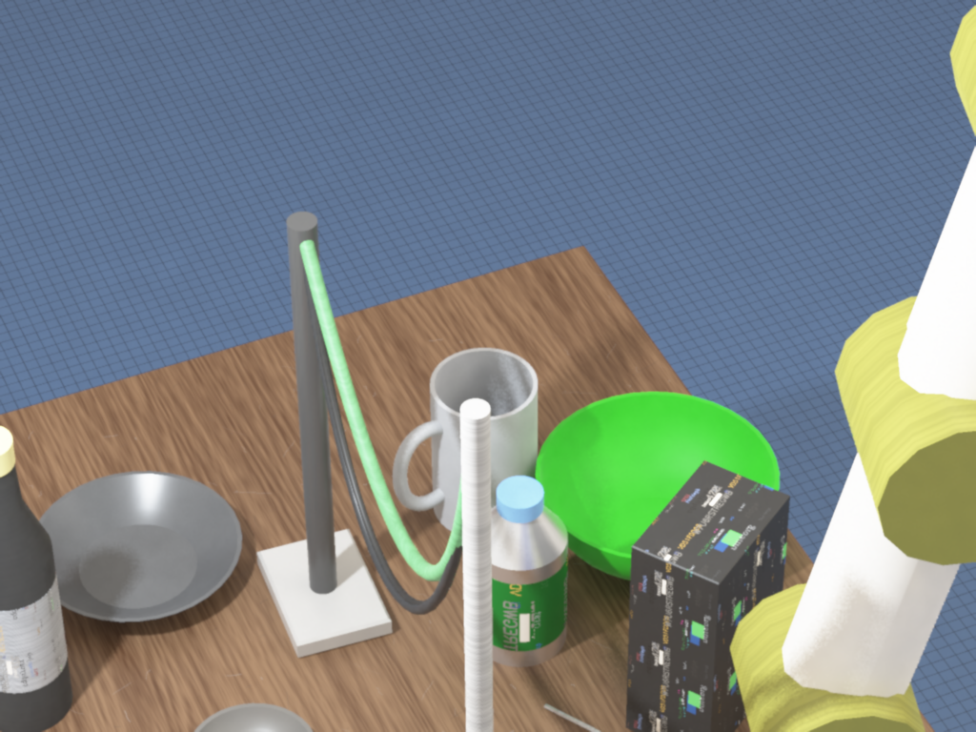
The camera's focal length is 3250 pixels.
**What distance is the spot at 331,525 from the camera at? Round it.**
That's 2.1 meters.

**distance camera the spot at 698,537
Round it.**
The spot at 698,537 sits about 2.0 meters away.

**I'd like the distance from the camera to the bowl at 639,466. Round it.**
About 2.3 meters.

